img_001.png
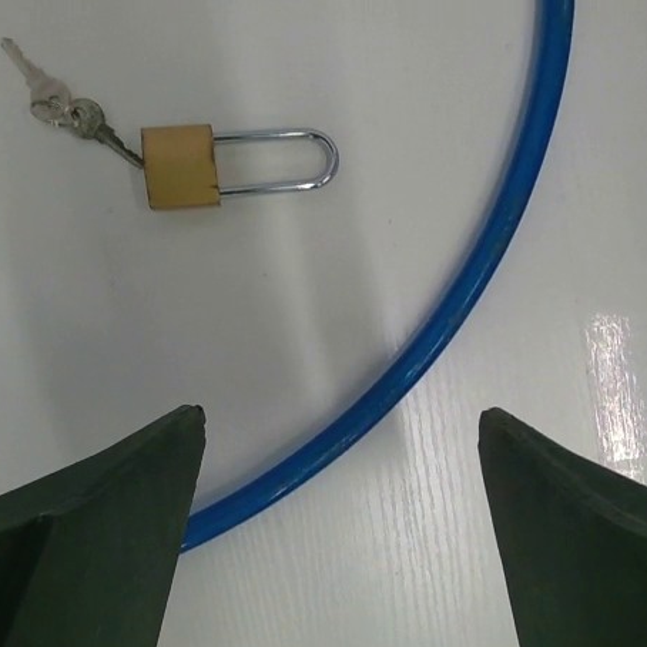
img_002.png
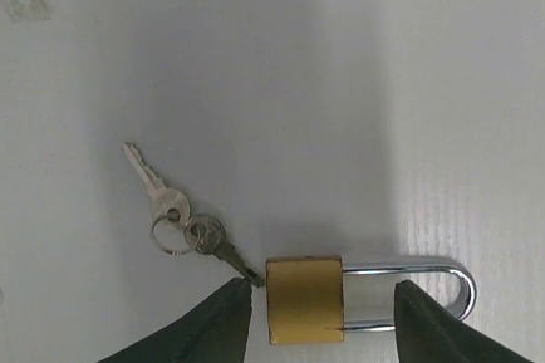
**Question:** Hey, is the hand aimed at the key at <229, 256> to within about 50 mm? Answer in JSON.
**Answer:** {"estimate": true}

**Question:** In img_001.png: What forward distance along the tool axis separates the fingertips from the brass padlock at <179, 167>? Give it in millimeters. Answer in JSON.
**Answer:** {"estimate_mm": 101}

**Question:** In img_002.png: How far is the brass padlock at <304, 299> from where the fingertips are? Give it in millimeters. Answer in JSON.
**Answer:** {"estimate_mm": 18}

